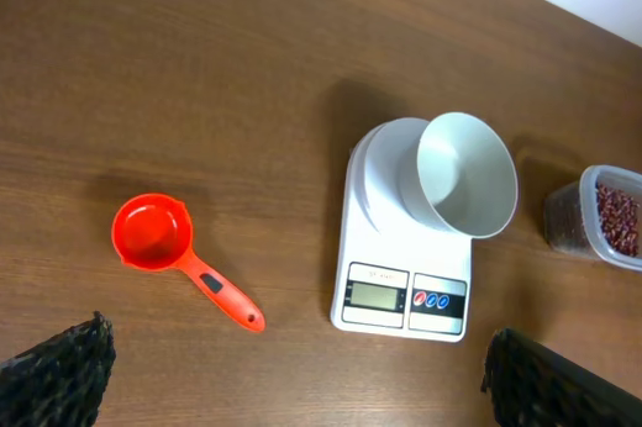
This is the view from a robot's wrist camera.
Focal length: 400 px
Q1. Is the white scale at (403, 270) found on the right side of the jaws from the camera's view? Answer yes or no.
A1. yes

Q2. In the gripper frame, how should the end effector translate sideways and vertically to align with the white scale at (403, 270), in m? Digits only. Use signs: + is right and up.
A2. 0.094, -0.158

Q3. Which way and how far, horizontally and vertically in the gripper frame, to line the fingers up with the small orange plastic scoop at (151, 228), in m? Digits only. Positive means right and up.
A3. -0.123, -0.085

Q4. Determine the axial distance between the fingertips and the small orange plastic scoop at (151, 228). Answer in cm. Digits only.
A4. 20.7

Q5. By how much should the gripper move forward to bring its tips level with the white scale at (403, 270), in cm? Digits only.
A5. 25.4

